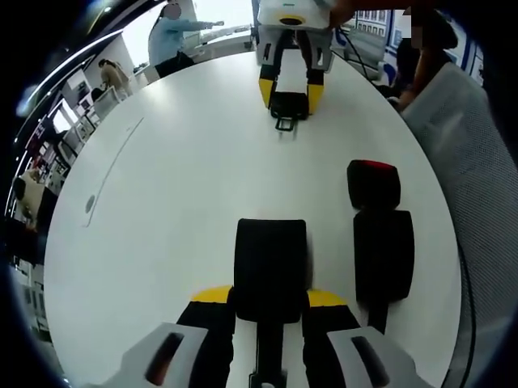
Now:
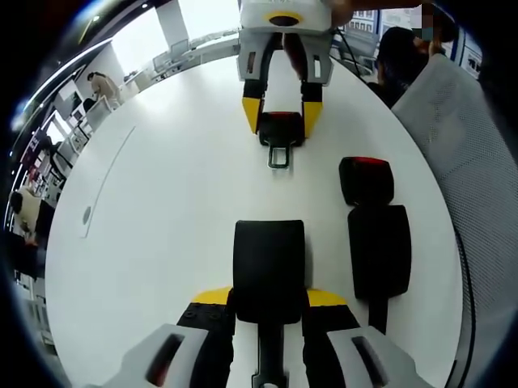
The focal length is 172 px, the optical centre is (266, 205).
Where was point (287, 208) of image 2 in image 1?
[293, 205]
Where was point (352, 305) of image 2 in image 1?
[352, 305]
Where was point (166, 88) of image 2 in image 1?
[176, 81]
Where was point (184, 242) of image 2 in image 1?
[187, 234]
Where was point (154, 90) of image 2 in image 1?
[163, 83]
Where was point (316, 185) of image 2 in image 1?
[323, 184]
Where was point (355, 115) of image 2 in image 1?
[365, 117]
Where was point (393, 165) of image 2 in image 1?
[400, 169]
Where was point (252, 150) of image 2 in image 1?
[260, 146]
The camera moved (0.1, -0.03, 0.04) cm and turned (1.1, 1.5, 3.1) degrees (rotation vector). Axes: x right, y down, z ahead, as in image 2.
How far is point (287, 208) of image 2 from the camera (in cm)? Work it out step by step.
Same point in image 1: (293, 205)
Lens distortion: small
Without the rotation = (293, 205) rotated by (-1.1, -1.5, -3.1) degrees = (288, 207)
Parallax in x = 288 - 287 = 1 px, too small to triangulate
Depth by eye ≈ 16.2 cm
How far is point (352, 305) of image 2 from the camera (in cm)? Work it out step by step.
Same point in image 1: (352, 305)
Lens distortion: too large to triangulate
Depth by eye ≈ 11.6 cm
